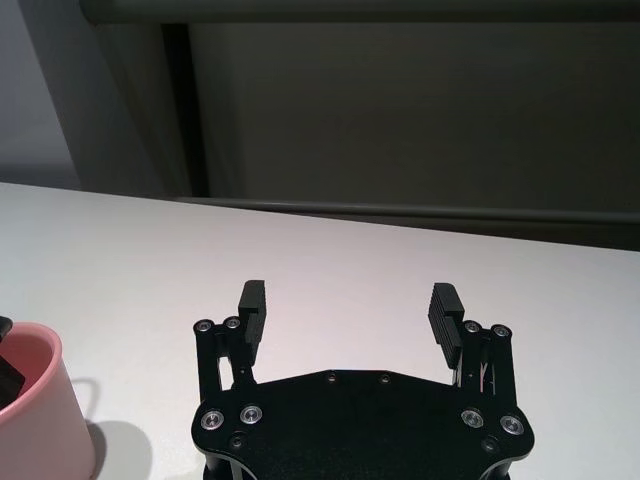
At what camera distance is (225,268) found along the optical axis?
387 mm

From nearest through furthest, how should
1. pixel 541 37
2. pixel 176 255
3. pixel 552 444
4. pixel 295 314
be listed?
pixel 552 444, pixel 295 314, pixel 176 255, pixel 541 37

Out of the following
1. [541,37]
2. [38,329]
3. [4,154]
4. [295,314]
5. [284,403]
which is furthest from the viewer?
[541,37]

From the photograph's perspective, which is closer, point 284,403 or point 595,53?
point 284,403

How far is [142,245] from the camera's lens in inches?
16.71

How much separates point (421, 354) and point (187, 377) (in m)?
0.167

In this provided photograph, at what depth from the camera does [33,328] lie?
0.196 meters

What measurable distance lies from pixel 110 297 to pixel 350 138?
2.182 feet

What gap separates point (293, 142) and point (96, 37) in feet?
1.381

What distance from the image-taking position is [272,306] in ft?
1.104

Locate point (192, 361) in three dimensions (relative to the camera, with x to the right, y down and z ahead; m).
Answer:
(-0.094, 0.085, 0.283)

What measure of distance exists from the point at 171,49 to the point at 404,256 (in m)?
0.760

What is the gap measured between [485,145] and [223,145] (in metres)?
0.604

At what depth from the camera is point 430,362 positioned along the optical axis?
0.280m

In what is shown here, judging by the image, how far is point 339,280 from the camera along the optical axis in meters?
0.368

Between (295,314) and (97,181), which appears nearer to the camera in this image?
(295,314)

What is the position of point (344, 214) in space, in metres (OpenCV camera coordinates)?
(0.045, -0.061, 0.808)

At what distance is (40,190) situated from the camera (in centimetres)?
55.4

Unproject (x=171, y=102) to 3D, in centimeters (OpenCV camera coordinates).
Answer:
(-34.6, -32.5, 89.7)

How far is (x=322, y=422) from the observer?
10.5 centimetres

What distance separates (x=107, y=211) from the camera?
1.630ft

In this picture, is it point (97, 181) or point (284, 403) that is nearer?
point (284, 403)

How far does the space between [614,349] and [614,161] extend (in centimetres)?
75.7
